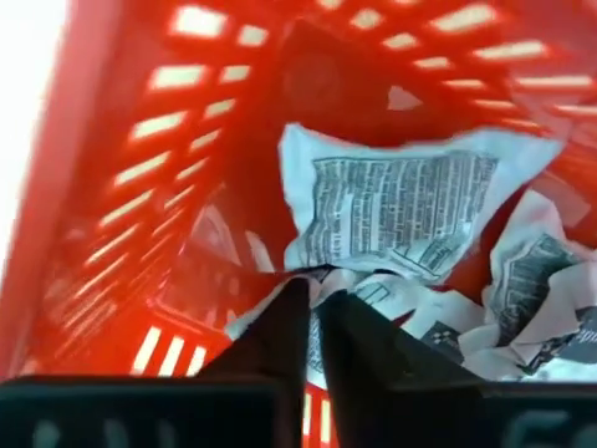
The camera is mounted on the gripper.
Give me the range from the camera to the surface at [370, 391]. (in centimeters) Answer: 6.5 centimeters
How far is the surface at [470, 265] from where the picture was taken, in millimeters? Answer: 111 millimeters
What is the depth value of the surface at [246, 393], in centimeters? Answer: 3.4 centimeters
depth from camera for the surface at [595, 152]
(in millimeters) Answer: 99 millimeters
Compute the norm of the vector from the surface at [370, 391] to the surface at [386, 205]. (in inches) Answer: 1.8 inches
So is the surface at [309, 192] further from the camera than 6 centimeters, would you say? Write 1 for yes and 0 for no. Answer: 1
